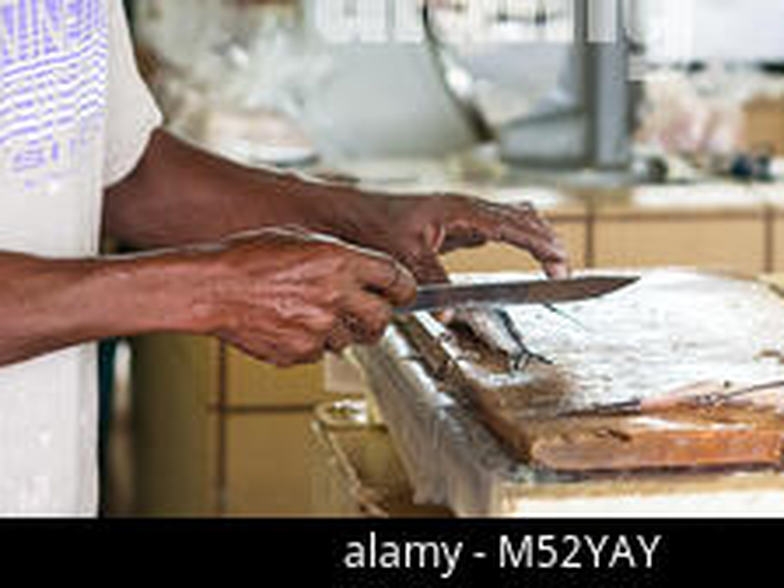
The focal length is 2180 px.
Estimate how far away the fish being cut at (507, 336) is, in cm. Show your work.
Opposite edges: (454, 311), (550, 365)
Actual span ≈ 11.5 cm
Span in the image = √((550 − 454)² + (365 − 311)²) = 110 px
Distance = focal length × actual span ÷ span in the image = 2180 × 11.5 ÷ 110 = 227.9 cm
